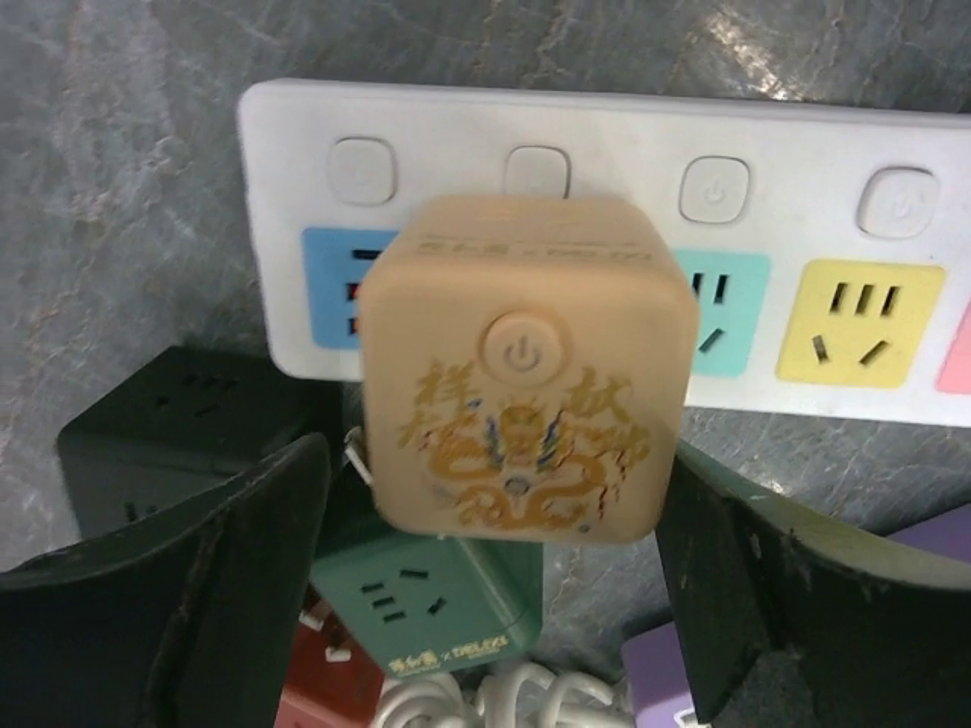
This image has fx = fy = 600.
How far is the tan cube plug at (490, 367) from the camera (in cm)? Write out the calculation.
True span ~ 5.4 cm
Edges: (362, 364), (688, 373)
Apparent span = sqrt((688 - 362)**2 + (373 - 364)**2) = 326 px
Distance from the camera = focal length * true span / apparent span = 600 * 5.4 / 326 = 9.9 cm
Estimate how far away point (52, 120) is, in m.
0.17
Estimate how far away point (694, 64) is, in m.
0.15
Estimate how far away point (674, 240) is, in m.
0.14
